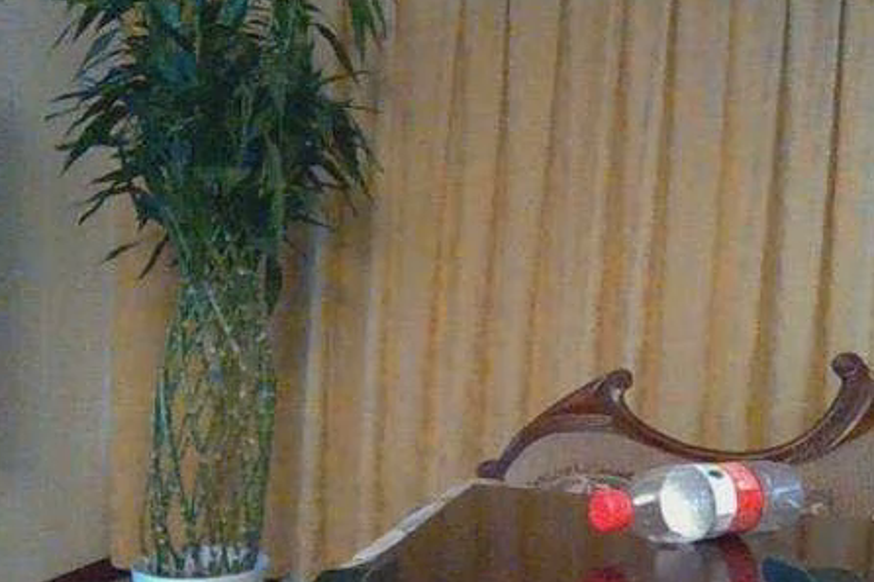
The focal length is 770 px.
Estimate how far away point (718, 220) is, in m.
2.407
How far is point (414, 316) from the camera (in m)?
2.560
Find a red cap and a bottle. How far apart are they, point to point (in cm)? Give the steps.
Red cap: pixel (608, 504), depth ≈ 57.5 cm
Bottle: pixel (679, 500), depth ≈ 62.8 cm
Offset in the image plane ≈ 6.2 cm
Depth offset = 62.8 - 57.5 = 5.3 cm
Distance = sqrt(offset in the image plane^2 + depth offset^2) = sqrt(6.2^2 + 5.3^2) = 8.2 cm
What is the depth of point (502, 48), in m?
2.470
